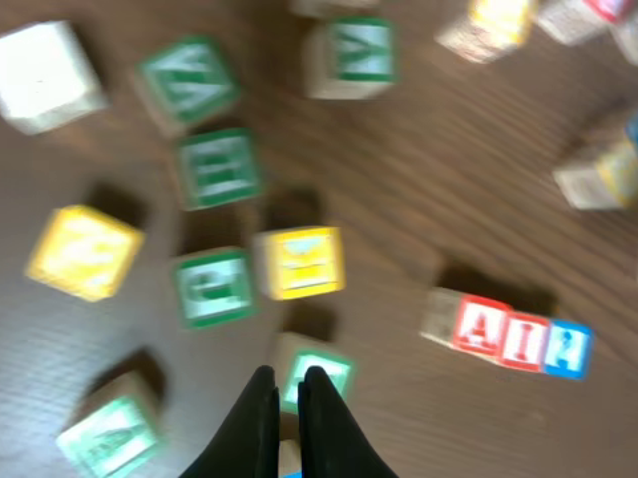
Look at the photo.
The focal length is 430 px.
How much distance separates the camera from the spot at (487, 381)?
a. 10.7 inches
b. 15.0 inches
a
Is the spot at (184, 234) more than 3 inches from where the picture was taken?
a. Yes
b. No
a
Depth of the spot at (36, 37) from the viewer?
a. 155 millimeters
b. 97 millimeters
a
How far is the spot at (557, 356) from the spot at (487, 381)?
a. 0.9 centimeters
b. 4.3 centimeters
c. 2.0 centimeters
b
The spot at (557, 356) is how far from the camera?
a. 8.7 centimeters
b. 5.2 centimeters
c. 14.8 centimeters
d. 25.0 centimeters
d
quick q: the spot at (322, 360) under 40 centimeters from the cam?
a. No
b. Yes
b
